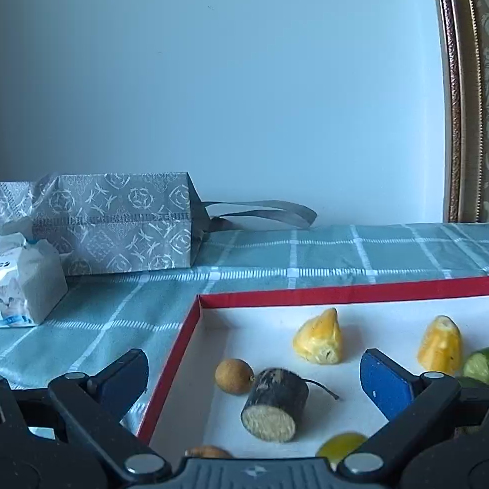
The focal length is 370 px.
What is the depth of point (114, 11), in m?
0.587
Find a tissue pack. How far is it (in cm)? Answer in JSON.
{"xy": [5, 292], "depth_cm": 32.2}
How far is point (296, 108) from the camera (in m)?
0.637
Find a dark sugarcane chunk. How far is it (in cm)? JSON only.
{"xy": [275, 404], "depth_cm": 19.4}
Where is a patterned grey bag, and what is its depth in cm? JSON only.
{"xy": [110, 222], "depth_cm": 44.0}
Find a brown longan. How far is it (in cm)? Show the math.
Location: (234, 375)
Opposite edges: (226, 393), (241, 360)
Span in pixels = √((241 − 226)² + (393 − 360)²) = 36 px
Real span ≈ 2.5 cm
Distance from the camera = focal length × real span ÷ span in pixels = 370 × 2.5 ÷ 36 = 25.7 cm
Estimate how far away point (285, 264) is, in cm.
44.6
